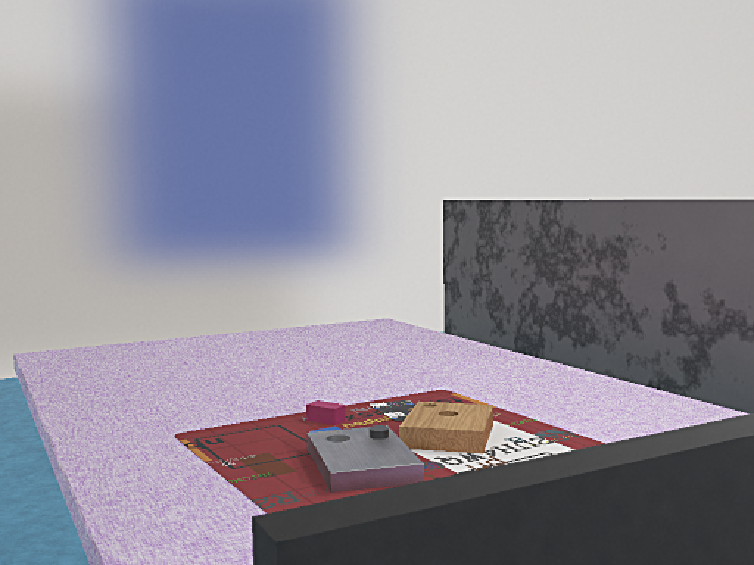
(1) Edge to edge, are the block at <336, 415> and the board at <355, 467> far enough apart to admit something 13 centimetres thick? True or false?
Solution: False.
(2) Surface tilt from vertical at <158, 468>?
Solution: About 90 deg.
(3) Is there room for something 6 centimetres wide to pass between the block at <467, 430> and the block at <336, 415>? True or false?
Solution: True.
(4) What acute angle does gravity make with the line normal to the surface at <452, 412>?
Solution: About 3 deg.
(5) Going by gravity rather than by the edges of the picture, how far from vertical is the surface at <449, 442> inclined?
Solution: About 0 deg.
